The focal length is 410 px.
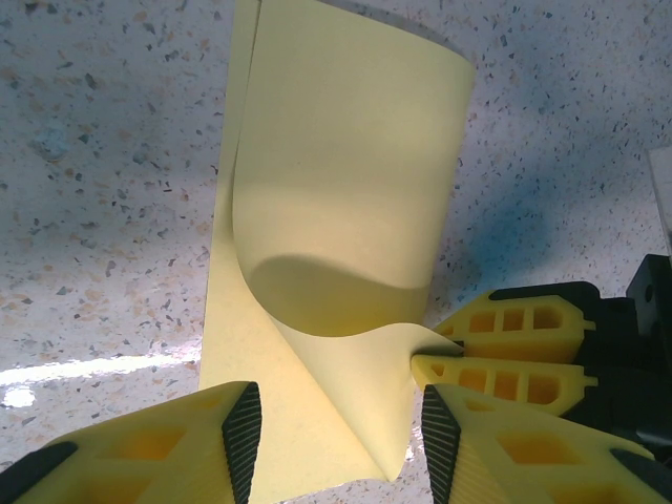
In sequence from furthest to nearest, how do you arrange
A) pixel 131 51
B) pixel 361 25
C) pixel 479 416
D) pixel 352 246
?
pixel 352 246
pixel 361 25
pixel 131 51
pixel 479 416

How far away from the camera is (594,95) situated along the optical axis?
203 mm

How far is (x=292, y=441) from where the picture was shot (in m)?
0.17

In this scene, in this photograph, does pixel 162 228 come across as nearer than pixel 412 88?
Yes

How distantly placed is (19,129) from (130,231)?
37mm

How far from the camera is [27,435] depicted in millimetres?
123

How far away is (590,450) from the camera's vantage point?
0.06 meters

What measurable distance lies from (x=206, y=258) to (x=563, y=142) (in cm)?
17.9

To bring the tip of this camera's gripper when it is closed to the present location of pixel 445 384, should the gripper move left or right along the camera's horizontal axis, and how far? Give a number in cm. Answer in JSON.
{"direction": "right", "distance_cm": 2.2}

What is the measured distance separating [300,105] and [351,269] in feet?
0.21

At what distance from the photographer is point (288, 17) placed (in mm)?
126

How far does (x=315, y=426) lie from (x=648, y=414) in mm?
119

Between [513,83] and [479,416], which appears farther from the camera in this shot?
[513,83]

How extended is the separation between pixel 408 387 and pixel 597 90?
17.4cm

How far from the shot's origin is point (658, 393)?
4.51 inches

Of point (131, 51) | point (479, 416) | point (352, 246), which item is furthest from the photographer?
point (352, 246)

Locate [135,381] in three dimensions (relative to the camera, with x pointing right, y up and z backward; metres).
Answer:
(-0.066, -0.043, -0.134)

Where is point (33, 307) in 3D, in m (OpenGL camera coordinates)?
(-0.086, -0.016, -0.115)

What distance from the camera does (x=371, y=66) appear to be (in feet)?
0.47

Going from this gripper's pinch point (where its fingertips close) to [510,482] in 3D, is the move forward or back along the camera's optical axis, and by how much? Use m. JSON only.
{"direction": "back", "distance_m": 0.039}

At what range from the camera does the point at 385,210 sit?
0.16 m

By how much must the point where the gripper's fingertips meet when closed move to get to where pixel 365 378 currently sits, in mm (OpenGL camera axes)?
(11, -16, -69)

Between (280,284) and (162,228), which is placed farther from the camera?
(280,284)

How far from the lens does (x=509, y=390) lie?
0.14m

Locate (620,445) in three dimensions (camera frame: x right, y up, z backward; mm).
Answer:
(44, -30, -63)

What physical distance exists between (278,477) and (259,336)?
0.07 meters

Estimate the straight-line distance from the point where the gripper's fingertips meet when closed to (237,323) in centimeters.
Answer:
6.5
